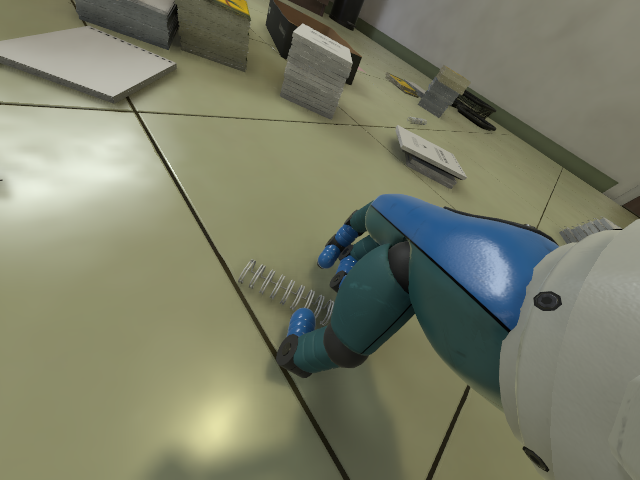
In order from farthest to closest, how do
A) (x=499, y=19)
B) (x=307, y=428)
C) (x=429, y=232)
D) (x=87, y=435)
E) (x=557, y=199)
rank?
(x=499, y=19) > (x=557, y=199) > (x=307, y=428) > (x=87, y=435) > (x=429, y=232)

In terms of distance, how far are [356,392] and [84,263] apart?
19.1 centimetres

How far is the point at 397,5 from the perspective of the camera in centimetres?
208.3

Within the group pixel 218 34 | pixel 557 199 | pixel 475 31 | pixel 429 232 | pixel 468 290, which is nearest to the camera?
pixel 468 290

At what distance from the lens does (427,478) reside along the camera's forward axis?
0.450ft

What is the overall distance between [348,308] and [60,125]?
286mm

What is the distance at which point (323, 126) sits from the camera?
41.4 cm

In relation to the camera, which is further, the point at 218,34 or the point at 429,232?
the point at 218,34

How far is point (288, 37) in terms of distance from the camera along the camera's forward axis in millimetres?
569

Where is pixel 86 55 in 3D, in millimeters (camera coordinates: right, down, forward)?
(-266, -210, 257)

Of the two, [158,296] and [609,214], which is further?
[609,214]

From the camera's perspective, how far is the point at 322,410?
13.8 cm

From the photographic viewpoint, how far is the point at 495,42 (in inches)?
66.94

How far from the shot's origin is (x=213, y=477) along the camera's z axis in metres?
0.105

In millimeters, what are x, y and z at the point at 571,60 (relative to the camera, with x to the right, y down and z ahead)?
(1643, -1173, 1476)

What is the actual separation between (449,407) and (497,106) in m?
2.391

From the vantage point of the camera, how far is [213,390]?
0.407 ft

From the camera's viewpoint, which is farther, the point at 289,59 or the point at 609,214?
the point at 609,214

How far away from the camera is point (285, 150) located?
0.311 meters

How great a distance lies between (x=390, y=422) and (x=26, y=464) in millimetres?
175

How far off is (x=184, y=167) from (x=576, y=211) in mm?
1216

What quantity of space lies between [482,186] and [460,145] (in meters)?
0.283

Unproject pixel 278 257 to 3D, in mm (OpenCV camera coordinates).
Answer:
(-36, 15, 196)
